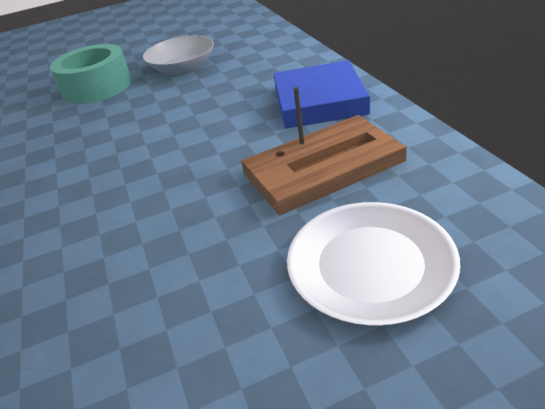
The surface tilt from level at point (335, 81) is 0°.
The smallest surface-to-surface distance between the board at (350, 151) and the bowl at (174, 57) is 11.0 inches.
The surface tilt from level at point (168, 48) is 52°.
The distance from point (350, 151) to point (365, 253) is 5.2 inches.
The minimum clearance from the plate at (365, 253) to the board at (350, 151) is 1.2 inches.
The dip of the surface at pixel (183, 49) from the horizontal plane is 46°.
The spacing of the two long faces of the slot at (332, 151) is 0.7 inches.
